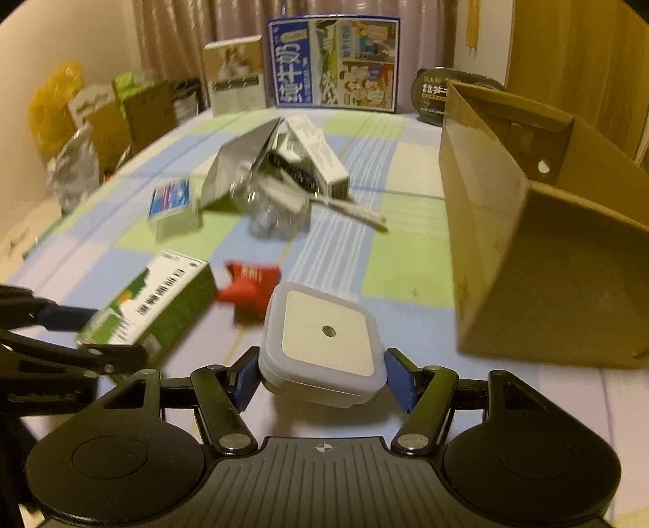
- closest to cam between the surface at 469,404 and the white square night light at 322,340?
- the surface at 469,404
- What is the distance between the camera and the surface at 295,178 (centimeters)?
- 34.0 cm
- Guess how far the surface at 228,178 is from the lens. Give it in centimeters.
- 31.4 cm
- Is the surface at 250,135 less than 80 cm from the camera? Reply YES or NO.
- YES
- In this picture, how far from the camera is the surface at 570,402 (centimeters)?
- 15.6 cm
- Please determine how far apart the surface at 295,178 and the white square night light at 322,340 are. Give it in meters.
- 0.263 m
